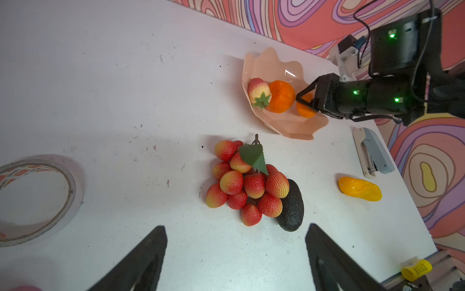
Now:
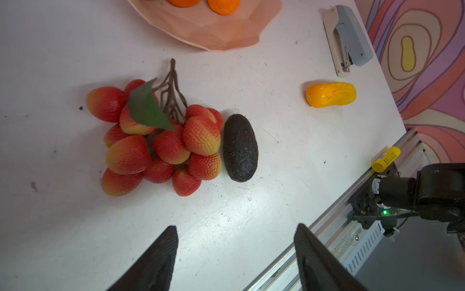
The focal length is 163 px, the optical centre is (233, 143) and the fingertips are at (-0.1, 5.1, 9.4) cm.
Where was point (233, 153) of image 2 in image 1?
[287, 205]
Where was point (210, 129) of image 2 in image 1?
[286, 181]
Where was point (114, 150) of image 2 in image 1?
[229, 176]
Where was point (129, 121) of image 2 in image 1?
[238, 162]
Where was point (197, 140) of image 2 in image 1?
[278, 184]
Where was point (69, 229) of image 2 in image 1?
[175, 219]
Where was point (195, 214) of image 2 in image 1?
[248, 245]
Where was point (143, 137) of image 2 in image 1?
[241, 174]
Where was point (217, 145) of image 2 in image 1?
[287, 192]
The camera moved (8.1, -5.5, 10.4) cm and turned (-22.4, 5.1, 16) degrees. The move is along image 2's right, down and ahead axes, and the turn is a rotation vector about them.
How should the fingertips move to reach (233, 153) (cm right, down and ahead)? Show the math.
Same point in image 1: (287, 205)
Lens distortion: small
Without the rotation = (287, 205) rotated by (22.4, -5.1, -16) degrees = (274, 125)
Disparity in x = 274 - 233 = 41 px
Pixels from centre = 274 - 233 = 41 px
Depth = (focal length * move right - pixels from centre * move ahead) / disparity = (163 * 8.1 - 41 * 10.4) / 41 = (1320.3 - 426.4) / 41 = 893.9 / 41 = 21.8 cm
Right of the camera = (x - centre x) * depth / focal length = (233 - 233) * 21.8 / 163 = 0.0 cm
Down from the camera = (y - centre y) * depth / focal length = (153 - 143) * 21.8 / 163 = 1.3 cm
From the fingertips = (right, down, depth) - fingertips = (0.0, 1.3, 21.8) - (-0.1, 5.1, 9.4) = (0.1, -3.8, 12.4) cm
If I closed now, would that point be between the fingertips? no
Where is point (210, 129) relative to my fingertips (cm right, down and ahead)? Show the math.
Same point in image 1: (286, 181)
Lens distortion: small
Without the rotation = (286, 181) rotated by (22.4, -5.1, -16) degrees = (270, 103)
Disparity in x = 270 - 210 = 60 px
Pixels from centre = 270 - 233 = 37 px
Depth = (focal length * move right - pixels from centre * move ahead) / disparity = (163 * 8.1 - 37 * 10.4) / 60 = (1320.3 - 384.8) / 60 = 935.5 / 60 = 15.6 cm
Right of the camera = (x - centre x) * depth / focal length = (210 - 233) * 15.6 / 163 = -2.2 cm
Down from the camera = (y - centre y) * depth / focal length = (129 - 143) * 15.6 / 163 = -1.3 cm
From the fingertips = (right, down, depth) - fingertips = (-2.2, -1.3, 15.6) - (-0.1, 5.1, 9.4) = (-2.1, -6.4, 6.2) cm
If I closed now, would that point be between the fingertips? no
